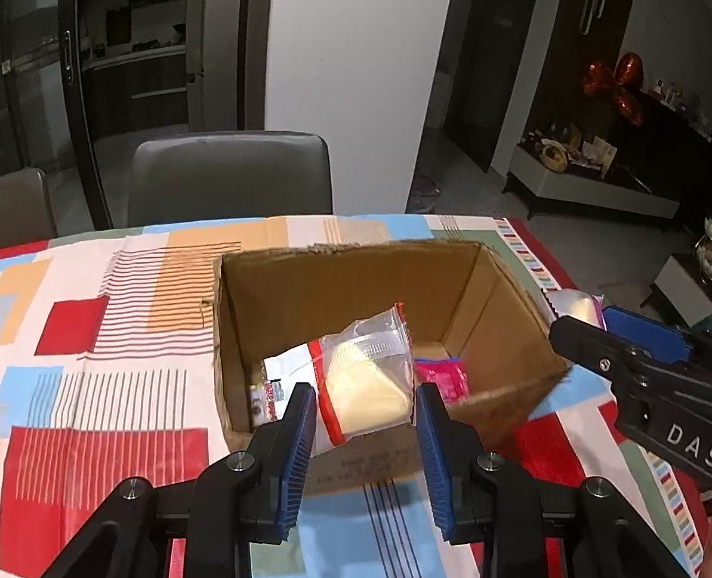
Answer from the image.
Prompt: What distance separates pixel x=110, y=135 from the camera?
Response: 2.53 m

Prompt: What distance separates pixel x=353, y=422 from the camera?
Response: 0.12 m

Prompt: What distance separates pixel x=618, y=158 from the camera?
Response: 2.21 m

